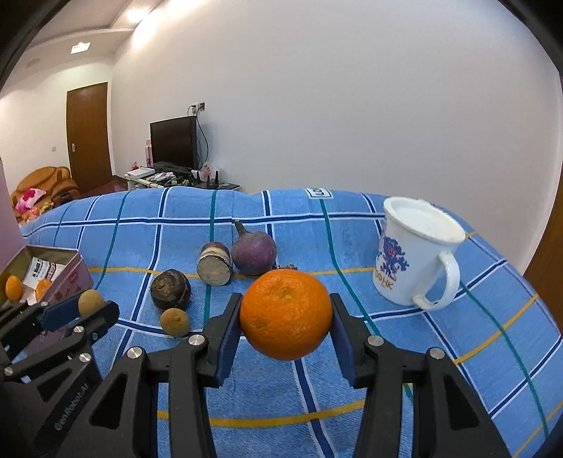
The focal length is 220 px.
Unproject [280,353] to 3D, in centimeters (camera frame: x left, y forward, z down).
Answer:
(0.2, 9.0, 5.1)

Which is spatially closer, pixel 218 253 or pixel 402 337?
pixel 402 337

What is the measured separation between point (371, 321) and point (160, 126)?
217.1 centimetres

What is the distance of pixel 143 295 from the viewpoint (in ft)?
0.638

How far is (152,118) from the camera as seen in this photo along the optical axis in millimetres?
1825

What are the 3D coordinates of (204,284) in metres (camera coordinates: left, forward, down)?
(0.088, 0.224, 0.046)

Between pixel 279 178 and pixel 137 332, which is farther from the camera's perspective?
pixel 279 178

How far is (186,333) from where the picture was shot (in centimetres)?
16.4

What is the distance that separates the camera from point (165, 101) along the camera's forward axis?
1.619 m

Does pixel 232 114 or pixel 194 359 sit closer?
pixel 194 359

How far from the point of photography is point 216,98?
1.322m

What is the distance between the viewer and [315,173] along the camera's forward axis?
1224mm

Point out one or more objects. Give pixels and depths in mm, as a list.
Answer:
- white mug [415,254]: 177 mm

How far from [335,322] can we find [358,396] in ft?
0.290

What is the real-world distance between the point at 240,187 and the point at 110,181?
11.550 feet

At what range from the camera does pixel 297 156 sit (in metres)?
1.235

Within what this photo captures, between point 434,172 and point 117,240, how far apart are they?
1225mm

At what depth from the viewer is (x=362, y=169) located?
3.503 ft
